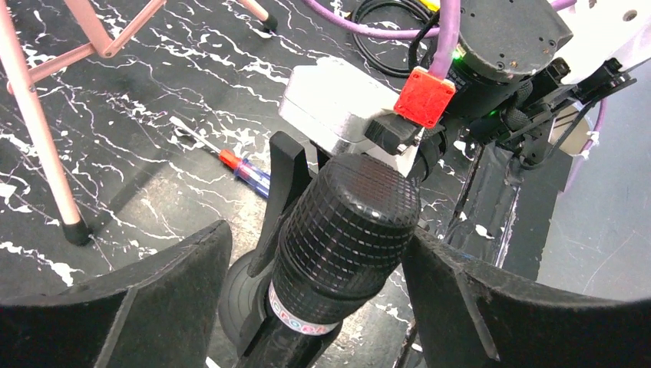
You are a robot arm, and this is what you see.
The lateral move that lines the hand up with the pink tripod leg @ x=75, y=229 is 23.6 centimetres left.
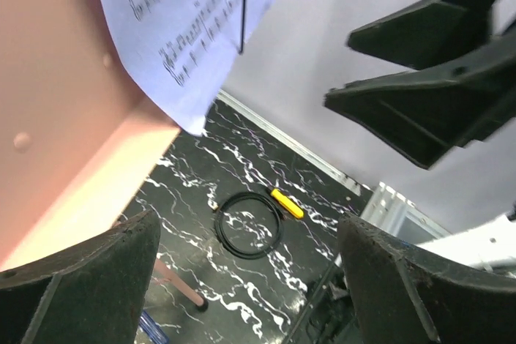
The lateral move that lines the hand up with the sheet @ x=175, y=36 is 4.8 centimetres left.
